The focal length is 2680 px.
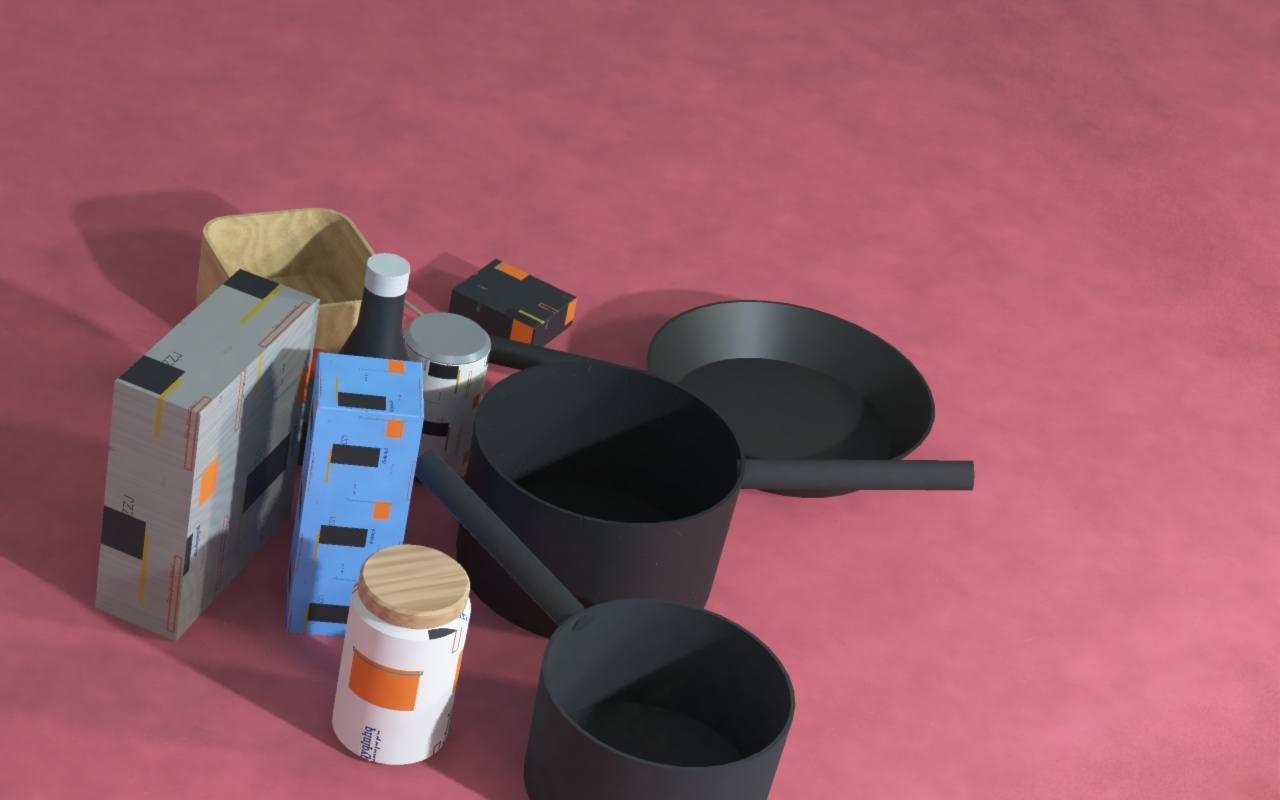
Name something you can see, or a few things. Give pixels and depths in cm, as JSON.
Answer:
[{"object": "box", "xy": [351, 482], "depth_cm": 180.9}]

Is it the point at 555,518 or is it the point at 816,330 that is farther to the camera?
the point at 816,330

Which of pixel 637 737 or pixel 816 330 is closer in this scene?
pixel 637 737

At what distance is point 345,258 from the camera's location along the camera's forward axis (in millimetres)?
2231

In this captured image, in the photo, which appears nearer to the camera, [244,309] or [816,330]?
[244,309]

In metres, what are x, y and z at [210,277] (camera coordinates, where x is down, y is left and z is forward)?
(-0.099, 0.346, 2.155)

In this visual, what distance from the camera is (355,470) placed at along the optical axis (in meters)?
1.803

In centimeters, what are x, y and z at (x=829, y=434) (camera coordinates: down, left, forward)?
(2.8, -15.6, 220.0)

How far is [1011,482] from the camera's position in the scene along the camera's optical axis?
2.198 metres

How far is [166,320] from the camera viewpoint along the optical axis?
216.8cm

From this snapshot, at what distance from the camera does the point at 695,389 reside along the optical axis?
2218 mm

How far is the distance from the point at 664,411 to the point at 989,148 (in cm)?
77.0

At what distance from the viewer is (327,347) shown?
2130 millimetres

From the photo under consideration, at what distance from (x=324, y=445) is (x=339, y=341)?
1.158 ft

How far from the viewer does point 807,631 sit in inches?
78.30

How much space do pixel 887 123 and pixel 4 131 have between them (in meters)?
0.870

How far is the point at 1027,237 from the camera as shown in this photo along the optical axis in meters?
2.541

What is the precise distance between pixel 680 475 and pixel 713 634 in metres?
0.232
